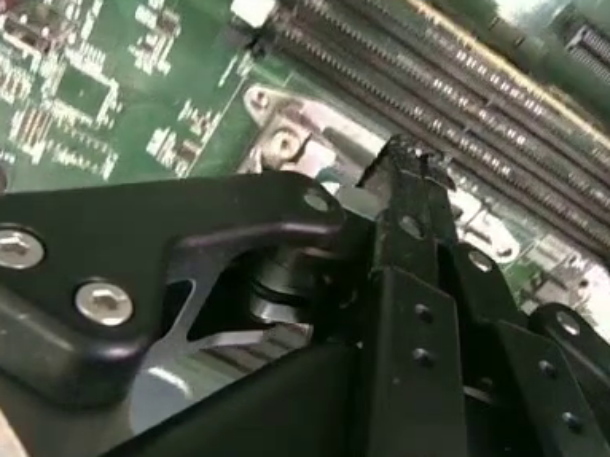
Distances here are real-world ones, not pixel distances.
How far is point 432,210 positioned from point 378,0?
6.4 centimetres

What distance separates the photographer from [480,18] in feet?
0.540

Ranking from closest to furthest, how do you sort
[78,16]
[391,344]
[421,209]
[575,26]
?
[391,344] → [421,209] → [575,26] → [78,16]

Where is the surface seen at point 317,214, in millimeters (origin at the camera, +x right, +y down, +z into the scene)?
(2, -2, 108)

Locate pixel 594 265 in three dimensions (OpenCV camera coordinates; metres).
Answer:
(0.098, 0.012, 0.206)

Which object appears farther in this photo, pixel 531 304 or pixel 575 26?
pixel 531 304

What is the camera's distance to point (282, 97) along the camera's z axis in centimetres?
18.5

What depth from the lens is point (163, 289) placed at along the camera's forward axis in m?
0.079

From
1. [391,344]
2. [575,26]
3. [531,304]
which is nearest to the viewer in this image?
[391,344]

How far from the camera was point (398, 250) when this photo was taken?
0.358ft

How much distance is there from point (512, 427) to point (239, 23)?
11.9 centimetres

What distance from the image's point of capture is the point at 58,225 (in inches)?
3.13

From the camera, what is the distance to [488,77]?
0.171m

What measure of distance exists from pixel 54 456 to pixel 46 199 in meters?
0.032

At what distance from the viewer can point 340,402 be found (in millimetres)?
78

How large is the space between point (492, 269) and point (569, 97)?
0.262ft

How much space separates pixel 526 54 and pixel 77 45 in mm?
127

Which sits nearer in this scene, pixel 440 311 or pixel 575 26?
pixel 440 311

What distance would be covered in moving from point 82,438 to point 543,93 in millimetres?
151

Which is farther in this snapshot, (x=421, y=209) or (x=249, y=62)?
(x=249, y=62)

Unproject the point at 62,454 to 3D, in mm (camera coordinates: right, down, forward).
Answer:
(-25, 23, 67)

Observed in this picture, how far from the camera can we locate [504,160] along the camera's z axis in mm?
186

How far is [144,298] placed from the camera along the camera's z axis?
2.97 inches
